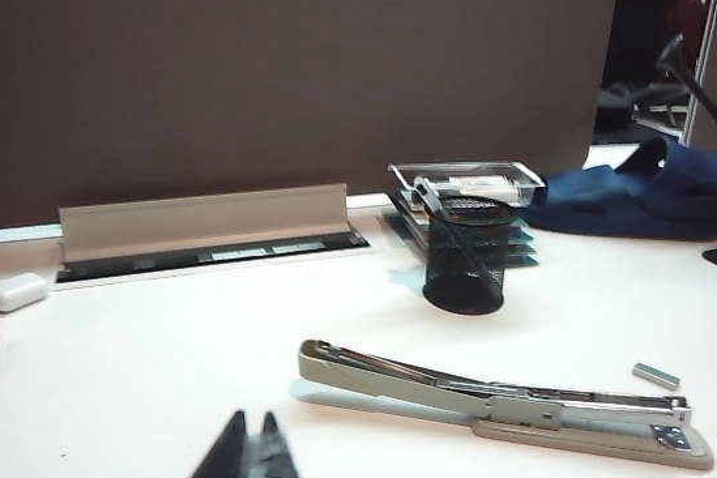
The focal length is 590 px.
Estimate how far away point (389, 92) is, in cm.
81.3
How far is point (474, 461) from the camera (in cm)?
40.9
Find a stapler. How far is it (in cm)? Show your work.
Pixel: (605, 423)
Endpoints: (501, 439), (509, 384)
Size in the image = sqrt((509 - 501)^2 + (439 - 384)^2) = 56 px
True size ≈ 3.9 cm
Distance from the camera = focal length * true size / size in the image = 590 * 3.9 / 56 = 41.1 cm
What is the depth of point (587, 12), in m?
0.855
